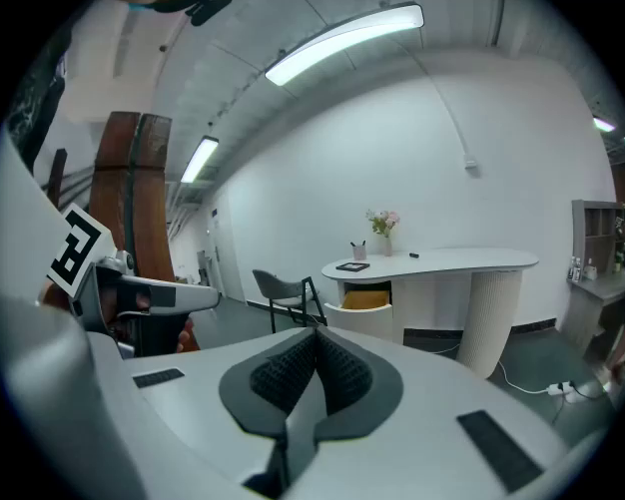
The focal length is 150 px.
Camera distance of pixel <266, 139>? 1.78 m
How much deeper does pixel <190, 248> sit in the image than the drawer at <361, 304>? 3.52 m
Distance from pixel <362, 314> to the drawer at <361, 304>? 0.36 m
What's the straight distance from pixel <247, 163> over to pixel <303, 226>? 1.53 m
Along the viewing direction, how far away is pixel <247, 163>? 2.09 m
Pixel <182, 262> to pixel <246, 254>, how far? 4.29 m
